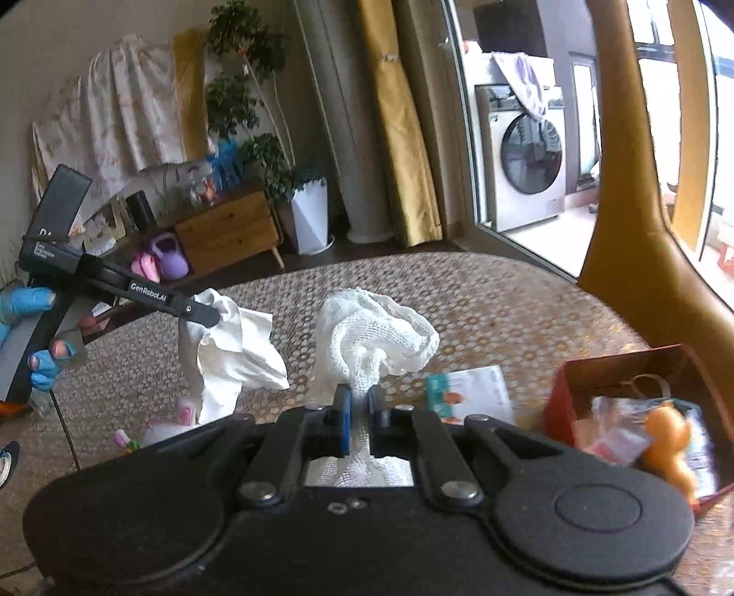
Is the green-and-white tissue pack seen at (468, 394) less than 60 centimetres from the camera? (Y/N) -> Y
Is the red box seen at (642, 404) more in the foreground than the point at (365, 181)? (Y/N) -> Y
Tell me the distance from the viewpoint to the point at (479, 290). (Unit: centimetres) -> 51.5 centimetres
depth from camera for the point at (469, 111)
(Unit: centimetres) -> 129.6 centimetres
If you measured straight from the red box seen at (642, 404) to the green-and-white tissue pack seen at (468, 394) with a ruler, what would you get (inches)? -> 7.6 inches
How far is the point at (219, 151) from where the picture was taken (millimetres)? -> 1606 millimetres
